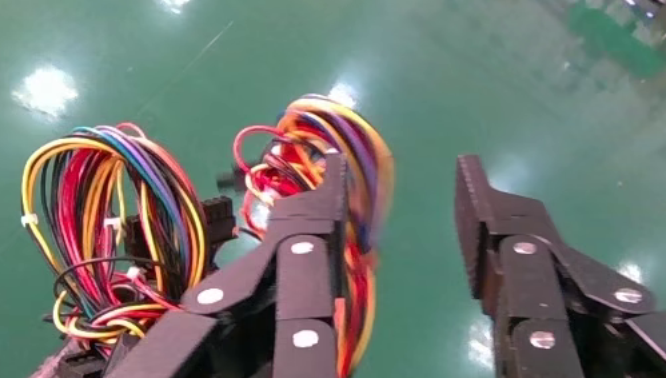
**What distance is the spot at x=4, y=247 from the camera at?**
129.4 centimeters.

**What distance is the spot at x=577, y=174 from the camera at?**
251.2 centimeters.

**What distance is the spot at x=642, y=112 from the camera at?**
323.5 centimeters.

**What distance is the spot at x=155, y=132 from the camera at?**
165.4 centimeters.

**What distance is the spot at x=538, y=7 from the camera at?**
345.6 centimeters.

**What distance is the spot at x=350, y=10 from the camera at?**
248.9 centimeters.

